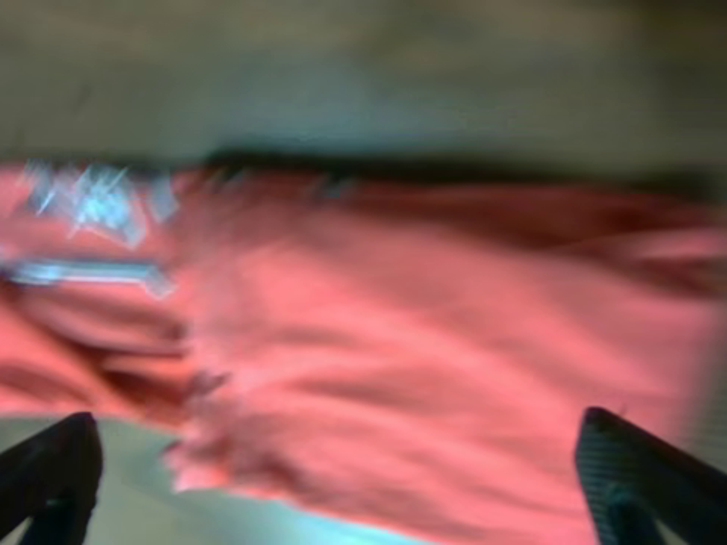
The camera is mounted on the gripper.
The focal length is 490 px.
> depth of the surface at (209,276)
About 189mm.
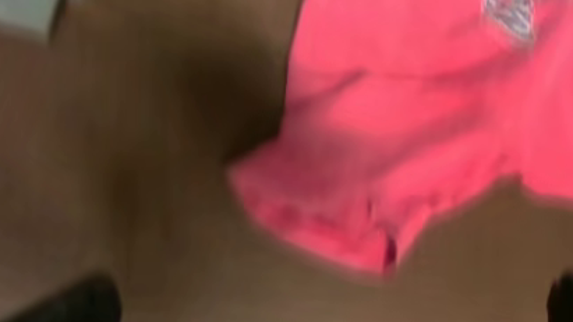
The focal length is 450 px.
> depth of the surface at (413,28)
About 330mm.
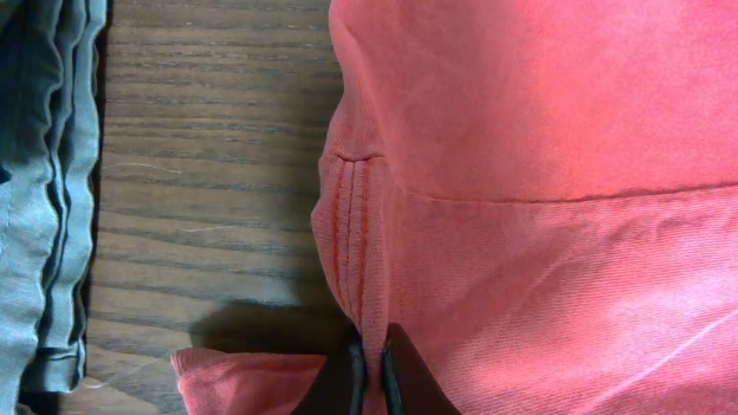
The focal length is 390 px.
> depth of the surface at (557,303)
About 120mm.
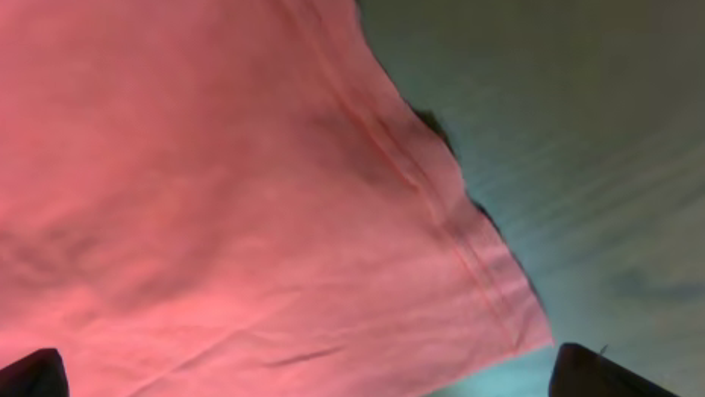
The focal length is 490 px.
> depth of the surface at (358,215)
About 195mm.
